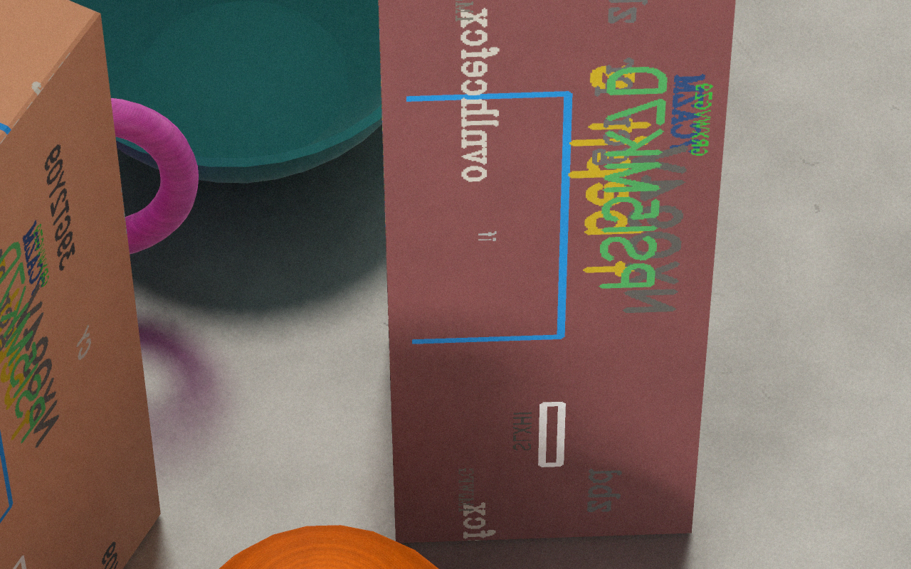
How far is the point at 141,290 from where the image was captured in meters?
1.054

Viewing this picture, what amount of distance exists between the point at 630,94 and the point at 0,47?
0.139 meters

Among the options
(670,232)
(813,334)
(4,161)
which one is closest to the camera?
(4,161)

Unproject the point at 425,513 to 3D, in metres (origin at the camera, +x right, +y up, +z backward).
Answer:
(-0.008, -0.059, -0.994)

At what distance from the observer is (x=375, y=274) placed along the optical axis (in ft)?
3.467

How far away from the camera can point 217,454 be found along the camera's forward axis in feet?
3.353

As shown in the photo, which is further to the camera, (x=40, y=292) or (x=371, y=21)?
(x=371, y=21)

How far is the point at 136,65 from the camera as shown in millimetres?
1095

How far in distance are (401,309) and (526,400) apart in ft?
0.164

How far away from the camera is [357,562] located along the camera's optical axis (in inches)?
36.23

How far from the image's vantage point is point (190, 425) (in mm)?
1028

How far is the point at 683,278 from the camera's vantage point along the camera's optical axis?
916 millimetres

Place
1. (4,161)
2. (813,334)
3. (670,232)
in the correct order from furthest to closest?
(813,334) > (670,232) > (4,161)

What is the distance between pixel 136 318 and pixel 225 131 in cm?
15.1

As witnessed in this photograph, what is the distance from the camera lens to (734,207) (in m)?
1.070

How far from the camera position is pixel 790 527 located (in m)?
1.008

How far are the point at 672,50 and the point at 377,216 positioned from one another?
233 millimetres

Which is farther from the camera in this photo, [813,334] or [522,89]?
[813,334]

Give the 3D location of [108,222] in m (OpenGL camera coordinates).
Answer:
(-0.080, 0.014, -0.900)

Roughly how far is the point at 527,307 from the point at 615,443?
0.208ft

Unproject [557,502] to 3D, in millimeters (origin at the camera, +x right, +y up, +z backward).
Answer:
(26, -56, -992)

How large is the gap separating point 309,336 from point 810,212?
14.3 cm

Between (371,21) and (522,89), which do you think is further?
(371,21)
